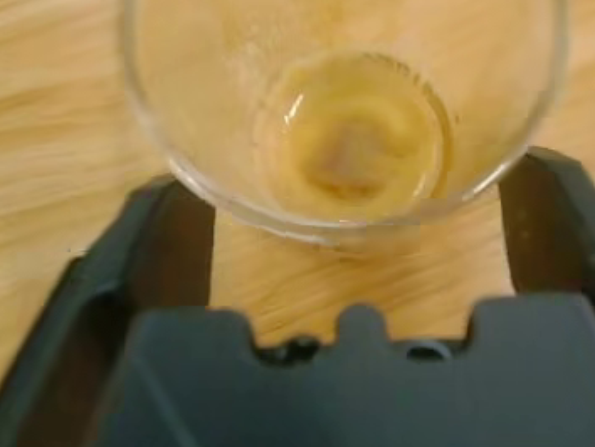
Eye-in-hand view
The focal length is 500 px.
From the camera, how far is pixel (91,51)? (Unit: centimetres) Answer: 17.4 cm
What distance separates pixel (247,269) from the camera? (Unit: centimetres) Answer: 15.7 cm
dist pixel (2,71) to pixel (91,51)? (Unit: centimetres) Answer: 3.1 cm
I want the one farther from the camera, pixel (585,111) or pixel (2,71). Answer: pixel (2,71)
